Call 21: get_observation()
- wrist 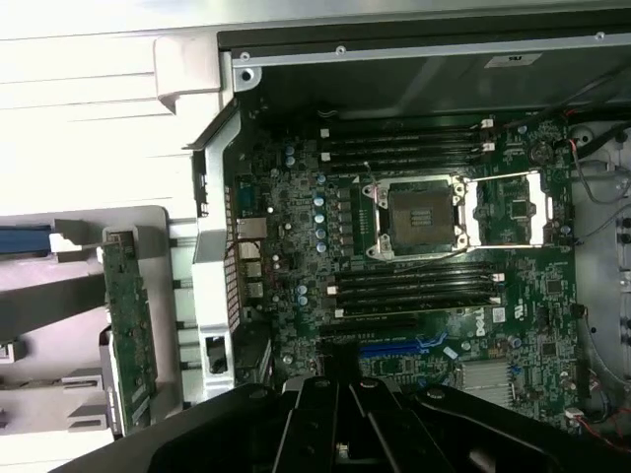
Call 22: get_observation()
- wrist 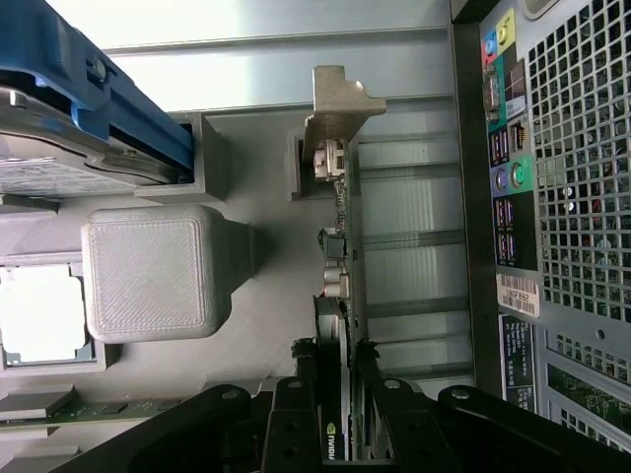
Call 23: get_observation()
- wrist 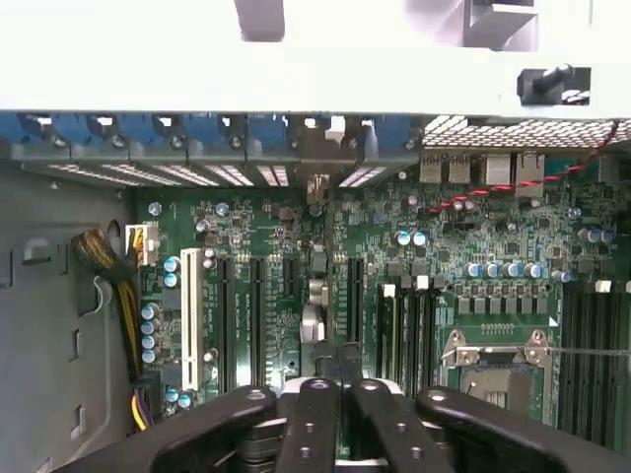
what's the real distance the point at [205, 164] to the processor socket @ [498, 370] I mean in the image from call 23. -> 0.227 metres.
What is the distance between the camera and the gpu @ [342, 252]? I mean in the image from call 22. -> 0.154 metres.
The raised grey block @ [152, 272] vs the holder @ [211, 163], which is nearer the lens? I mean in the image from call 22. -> The raised grey block.
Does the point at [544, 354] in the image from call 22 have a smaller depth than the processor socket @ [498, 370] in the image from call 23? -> Yes.
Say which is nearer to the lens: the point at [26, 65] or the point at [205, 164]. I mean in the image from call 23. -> The point at [26, 65].
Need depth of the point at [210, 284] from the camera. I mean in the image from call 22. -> 0.081 metres.
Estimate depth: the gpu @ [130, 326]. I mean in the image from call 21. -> 0.312 metres.
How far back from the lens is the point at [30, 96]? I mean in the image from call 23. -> 0.093 metres.
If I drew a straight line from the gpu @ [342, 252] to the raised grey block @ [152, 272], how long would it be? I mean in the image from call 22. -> 0.086 metres.
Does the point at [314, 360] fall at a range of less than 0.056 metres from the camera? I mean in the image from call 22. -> No.
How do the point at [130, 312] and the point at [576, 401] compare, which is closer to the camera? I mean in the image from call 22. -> The point at [130, 312].
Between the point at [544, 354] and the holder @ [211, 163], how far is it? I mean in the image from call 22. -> 0.194 metres.
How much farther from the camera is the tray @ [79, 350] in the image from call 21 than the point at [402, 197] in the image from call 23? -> 0.116 metres.
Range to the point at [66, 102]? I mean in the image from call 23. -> 0.093 metres.
